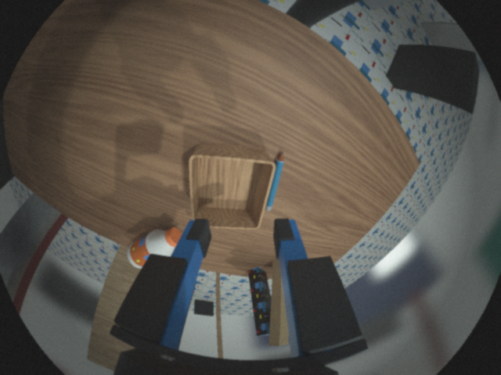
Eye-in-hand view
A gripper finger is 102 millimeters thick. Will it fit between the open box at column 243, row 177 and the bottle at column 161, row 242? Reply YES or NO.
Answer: NO
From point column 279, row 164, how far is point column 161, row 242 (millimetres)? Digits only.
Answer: 219
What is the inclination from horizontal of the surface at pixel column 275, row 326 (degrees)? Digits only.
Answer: 90
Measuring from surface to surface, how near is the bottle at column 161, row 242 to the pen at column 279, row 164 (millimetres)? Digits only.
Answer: 147
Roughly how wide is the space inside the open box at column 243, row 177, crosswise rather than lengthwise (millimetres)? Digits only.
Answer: 87
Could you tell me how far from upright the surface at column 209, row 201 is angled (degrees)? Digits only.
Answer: 90
